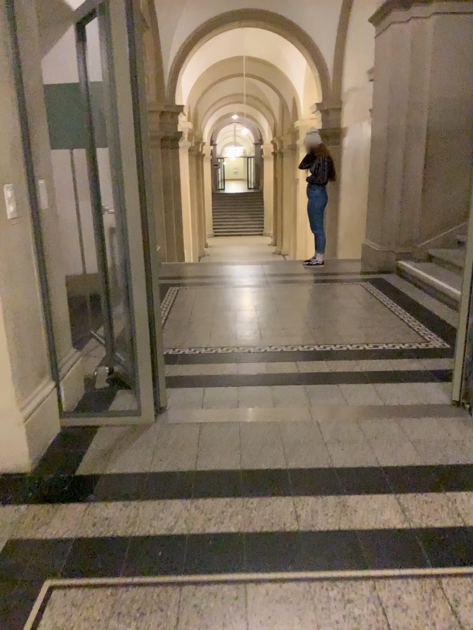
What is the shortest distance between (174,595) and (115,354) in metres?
2.07

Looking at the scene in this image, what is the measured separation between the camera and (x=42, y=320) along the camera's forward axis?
2.48m

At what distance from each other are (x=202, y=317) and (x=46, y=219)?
7.14ft

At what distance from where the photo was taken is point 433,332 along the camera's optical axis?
406 centimetres

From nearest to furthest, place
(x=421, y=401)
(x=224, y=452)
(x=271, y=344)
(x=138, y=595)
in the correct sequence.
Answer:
(x=138, y=595)
(x=224, y=452)
(x=421, y=401)
(x=271, y=344)

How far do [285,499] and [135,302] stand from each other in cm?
119

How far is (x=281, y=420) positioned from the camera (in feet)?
8.84

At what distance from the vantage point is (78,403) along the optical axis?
2.90m

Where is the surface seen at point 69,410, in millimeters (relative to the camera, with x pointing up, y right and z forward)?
(-551, -890, 2783)

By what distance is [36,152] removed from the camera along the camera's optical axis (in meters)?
2.46

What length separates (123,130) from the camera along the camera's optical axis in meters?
2.34

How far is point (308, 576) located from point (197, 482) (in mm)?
645

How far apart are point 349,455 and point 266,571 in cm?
80

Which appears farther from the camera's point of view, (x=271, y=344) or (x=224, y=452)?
(x=271, y=344)

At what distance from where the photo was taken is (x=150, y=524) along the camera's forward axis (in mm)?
1906

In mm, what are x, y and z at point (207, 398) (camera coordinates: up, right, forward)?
(-516, -162, 2959)

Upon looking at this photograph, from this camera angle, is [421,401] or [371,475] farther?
[421,401]

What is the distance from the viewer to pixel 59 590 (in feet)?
5.28

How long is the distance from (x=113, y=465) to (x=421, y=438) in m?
1.44

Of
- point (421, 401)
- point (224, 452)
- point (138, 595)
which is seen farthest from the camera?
point (421, 401)

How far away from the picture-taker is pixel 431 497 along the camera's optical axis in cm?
202

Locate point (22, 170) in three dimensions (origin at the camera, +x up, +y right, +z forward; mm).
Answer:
(596, -918, 2240)

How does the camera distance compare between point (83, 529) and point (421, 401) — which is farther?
point (421, 401)
